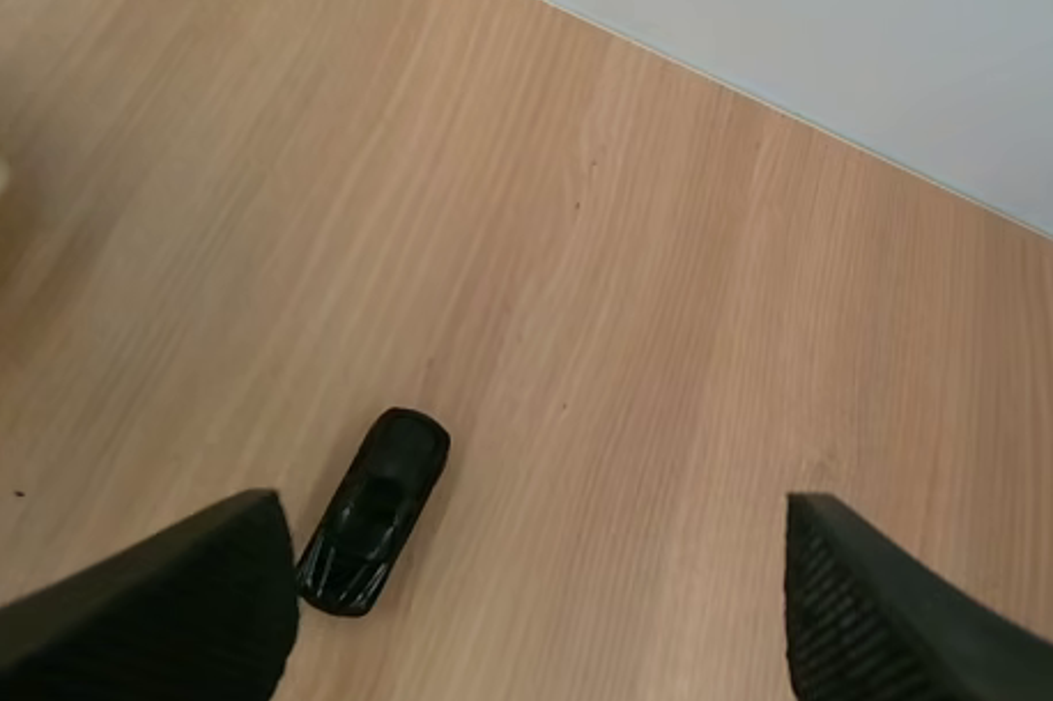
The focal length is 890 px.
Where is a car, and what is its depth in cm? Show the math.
Position in the image: (375, 511)
Edge pixels: (322, 609), (424, 413)
Size in the image = √((424 - 322)² + (609 - 413)²) = 221 px
Physical size ≈ 6.8 cm
Distance = focal length × physical size / size in the image = 890 × 6.8 / 221 = 27.4 cm
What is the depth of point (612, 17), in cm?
41.7
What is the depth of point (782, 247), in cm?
40.9
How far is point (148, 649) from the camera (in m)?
0.083
